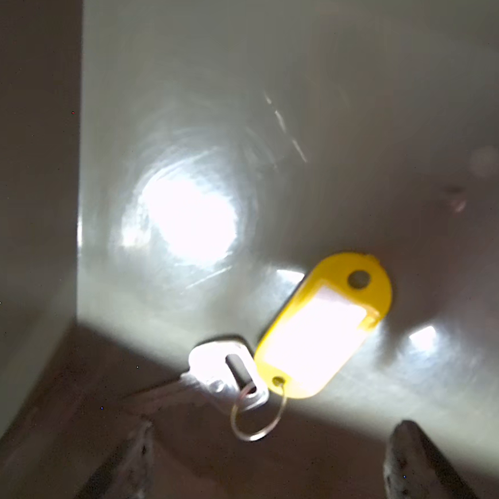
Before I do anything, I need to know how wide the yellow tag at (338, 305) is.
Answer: Around 2.2 cm across.
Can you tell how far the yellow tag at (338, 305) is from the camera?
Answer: About 10.1 cm from the camera.
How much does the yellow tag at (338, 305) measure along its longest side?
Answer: Roughly 4.8 cm.
